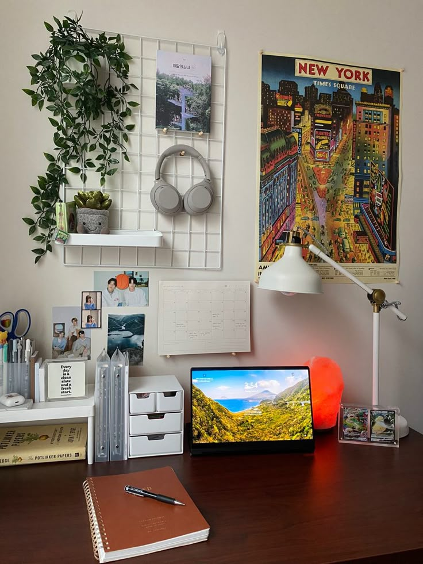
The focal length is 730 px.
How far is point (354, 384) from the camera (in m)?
2.116
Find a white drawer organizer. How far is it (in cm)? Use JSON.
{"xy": [155, 416], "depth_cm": 178.3}
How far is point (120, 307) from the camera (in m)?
1.908
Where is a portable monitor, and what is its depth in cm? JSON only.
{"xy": [250, 410], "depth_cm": 182.9}
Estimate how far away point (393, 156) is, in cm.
210.9
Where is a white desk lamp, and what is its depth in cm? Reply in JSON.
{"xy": [312, 283], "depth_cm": 182.1}
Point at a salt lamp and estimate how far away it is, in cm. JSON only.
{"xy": [325, 391], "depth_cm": 192.2}
